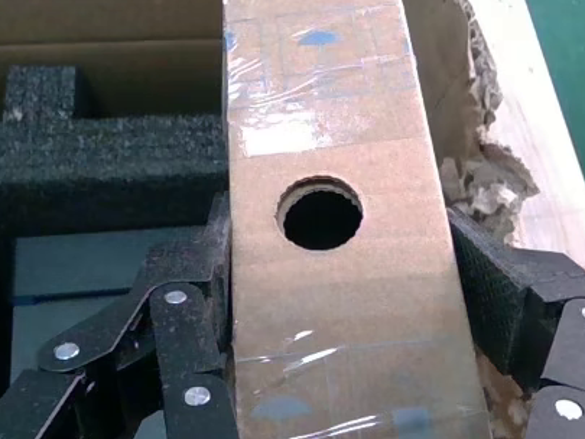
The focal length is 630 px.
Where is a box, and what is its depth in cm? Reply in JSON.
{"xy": [360, 405], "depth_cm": 12.6}
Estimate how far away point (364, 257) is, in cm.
13.8
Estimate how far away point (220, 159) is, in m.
0.373
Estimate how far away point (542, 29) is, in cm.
134.7
